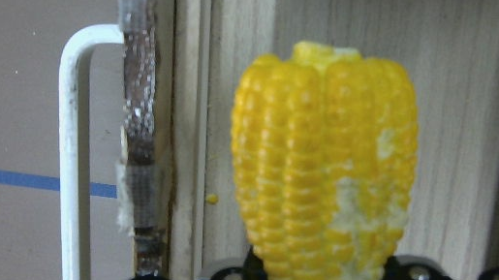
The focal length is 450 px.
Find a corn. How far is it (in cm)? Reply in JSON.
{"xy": [325, 118], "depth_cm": 10.6}
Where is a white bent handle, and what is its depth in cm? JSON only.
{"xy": [81, 45], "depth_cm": 17.0}
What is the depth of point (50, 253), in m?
0.336
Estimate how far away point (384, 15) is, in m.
0.207
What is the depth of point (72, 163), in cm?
17.9
